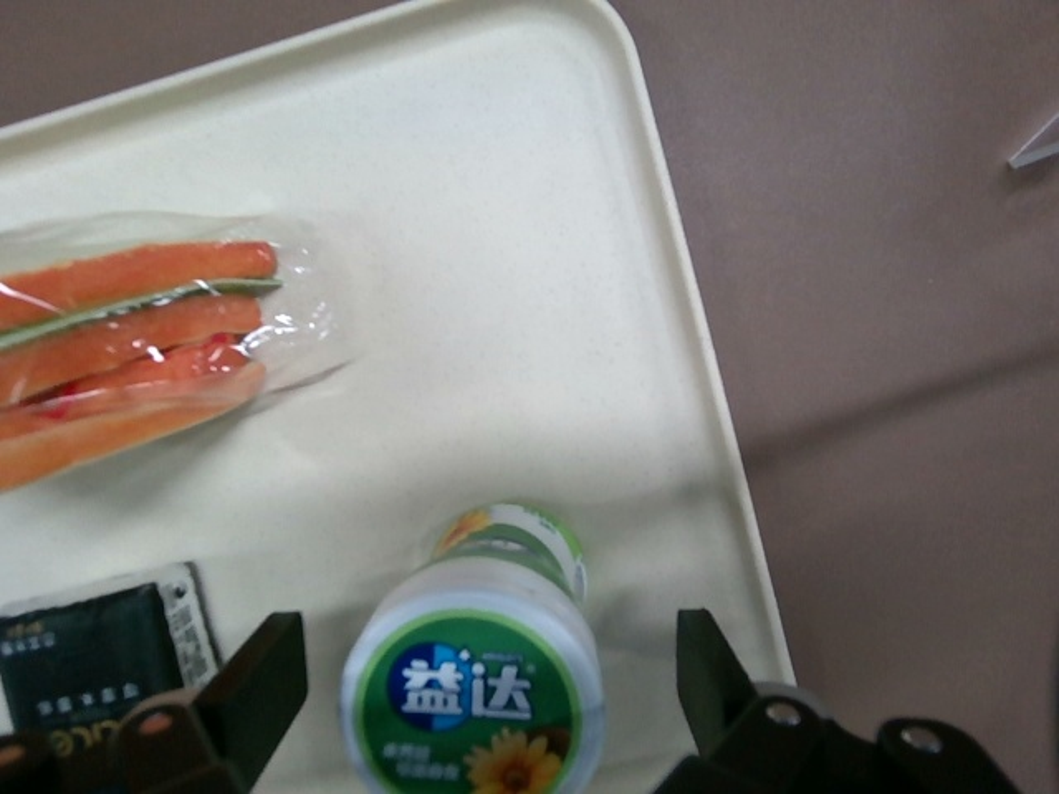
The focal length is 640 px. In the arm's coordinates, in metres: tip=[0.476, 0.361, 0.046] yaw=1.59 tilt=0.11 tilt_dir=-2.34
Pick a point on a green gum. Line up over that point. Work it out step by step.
Green gum: pixel (475, 664)
Spot straight below the gripper: (496, 616)
Error right in the picture ≈ 0.000 m
Error up in the picture ≈ 0.003 m
Picture right, in the arm's axes = (cos(yaw), sin(yaw)) = (cos(1.59), sin(1.59)) = (-0.019, 1.000)
Picture up, in the arm's axes = (-sin(yaw), cos(yaw)) = (-1.000, -0.019)
Move = error right * picture right + error up * picture up = 0.000 * (-0.019, 1.000) + 0.003 * (-1.000, -0.019) = (-0.003, 0.000) m
New position = tip + move = (0.476, 0.361) + (-0.003, 0.000) = (0.473, 0.361) m
Distance to move = sqrt((-0.003)^2 + 0.000^2) = 0.003 m
Lined up to begin with (within 0.02 m)? 0.003 < 0.02, so yes
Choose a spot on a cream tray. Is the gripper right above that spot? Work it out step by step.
Cream tray: pixel (497, 248)
Spot straight below the gripper: (496, 616)
Error right in the picture ≈ -0.005 m
Error up in the picture ≈ 0.098 m
Picture right, in the arm's axes = (cos(yaw), sin(yaw)) = (cos(1.59), sin(1.59)) = (-0.019, 1.000)
Picture up, in the arm's axes = (-sin(yaw), cos(yaw)) = (-1.000, -0.019)
Move = error right * picture right + error up * picture up = -0.005 * (-0.019, 1.000) + 0.098 * (-1.000, -0.019) = (-0.098, -0.007) m
New position = tip + move = (0.476, 0.361) + (-0.098, -0.007) = (0.378, 0.354) m
Distance to move = sqrt((-0.098)^2 + (-0.007)^2) = 0.098 m
Lined up (within 0.02 m)? 0.098 >= 0.02, so no
